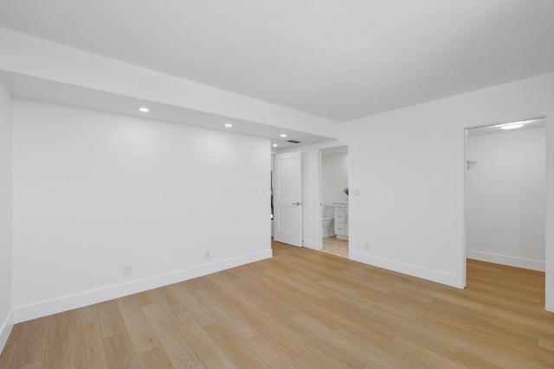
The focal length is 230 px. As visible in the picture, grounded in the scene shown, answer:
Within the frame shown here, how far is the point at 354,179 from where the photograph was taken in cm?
439

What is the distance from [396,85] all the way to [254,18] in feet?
6.57

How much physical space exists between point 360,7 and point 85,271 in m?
3.80

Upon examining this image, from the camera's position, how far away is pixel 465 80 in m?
2.78

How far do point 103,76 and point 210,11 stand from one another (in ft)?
4.45

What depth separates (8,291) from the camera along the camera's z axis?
2.24m

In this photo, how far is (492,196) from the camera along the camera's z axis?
4.36m

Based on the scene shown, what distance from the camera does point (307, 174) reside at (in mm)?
5262

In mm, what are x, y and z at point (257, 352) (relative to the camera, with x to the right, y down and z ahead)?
(-165, 1426, 1986)

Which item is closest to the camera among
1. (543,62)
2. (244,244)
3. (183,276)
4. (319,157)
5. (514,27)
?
(514,27)

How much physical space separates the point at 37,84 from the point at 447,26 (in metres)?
3.50

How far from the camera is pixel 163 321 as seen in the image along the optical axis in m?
2.44

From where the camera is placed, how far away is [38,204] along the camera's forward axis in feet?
8.25

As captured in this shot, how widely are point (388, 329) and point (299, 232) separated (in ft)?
10.0

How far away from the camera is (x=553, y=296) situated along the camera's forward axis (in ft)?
8.43

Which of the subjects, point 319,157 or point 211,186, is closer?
point 211,186

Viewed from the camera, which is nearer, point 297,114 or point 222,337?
point 222,337

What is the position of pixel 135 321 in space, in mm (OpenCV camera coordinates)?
(-1474, 1424, 2436)

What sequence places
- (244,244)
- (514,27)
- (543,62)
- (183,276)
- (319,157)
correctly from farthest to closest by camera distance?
(319,157) → (244,244) → (183,276) → (543,62) → (514,27)

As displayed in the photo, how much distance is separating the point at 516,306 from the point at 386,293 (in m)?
1.39

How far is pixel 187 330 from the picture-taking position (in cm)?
228

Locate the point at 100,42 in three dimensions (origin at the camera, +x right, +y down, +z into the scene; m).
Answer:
(-1.52, -1.22, 2.02)

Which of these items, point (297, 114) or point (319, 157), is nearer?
point (297, 114)
